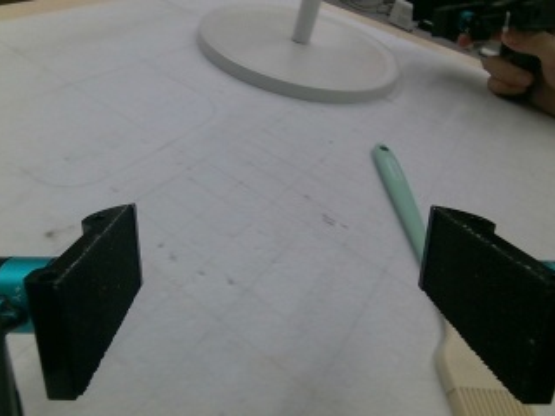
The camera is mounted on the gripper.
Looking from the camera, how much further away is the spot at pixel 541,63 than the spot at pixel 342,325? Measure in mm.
217

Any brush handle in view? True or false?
true

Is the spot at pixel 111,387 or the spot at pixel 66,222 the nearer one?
spot at pixel 111,387

